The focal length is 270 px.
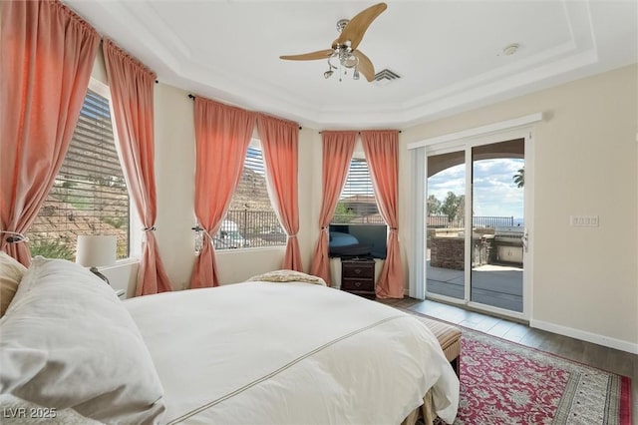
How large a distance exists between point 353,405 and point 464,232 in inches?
137

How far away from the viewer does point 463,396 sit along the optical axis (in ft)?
6.31

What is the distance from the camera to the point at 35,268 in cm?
108

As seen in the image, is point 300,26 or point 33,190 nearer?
point 33,190

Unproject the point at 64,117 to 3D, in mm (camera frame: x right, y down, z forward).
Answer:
(-1834, -686, 1970)

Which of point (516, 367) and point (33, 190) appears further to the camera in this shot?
point (516, 367)

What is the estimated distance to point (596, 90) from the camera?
280 centimetres

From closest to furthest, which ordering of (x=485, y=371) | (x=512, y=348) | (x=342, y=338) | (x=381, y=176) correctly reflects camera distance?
(x=342, y=338) → (x=485, y=371) → (x=512, y=348) → (x=381, y=176)

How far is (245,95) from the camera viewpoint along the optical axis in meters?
3.48

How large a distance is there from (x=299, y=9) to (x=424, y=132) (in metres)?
2.69

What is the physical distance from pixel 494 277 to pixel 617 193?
63.1 inches

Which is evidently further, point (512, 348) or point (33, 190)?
point (512, 348)

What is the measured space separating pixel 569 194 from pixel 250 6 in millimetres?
3654

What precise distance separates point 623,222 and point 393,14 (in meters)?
2.91

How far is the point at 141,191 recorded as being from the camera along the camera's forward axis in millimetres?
2688

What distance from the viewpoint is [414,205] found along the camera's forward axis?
4.39 metres

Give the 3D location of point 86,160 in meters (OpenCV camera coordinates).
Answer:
(-2.02, -0.45, 2.37)

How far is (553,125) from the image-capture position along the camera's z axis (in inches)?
121

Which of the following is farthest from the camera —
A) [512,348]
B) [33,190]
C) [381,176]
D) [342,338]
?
[381,176]

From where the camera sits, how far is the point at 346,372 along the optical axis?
115 cm

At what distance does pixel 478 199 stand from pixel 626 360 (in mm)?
2098

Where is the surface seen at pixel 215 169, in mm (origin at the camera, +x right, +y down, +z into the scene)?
(-1317, -553, 3490)

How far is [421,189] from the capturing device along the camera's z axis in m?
4.36
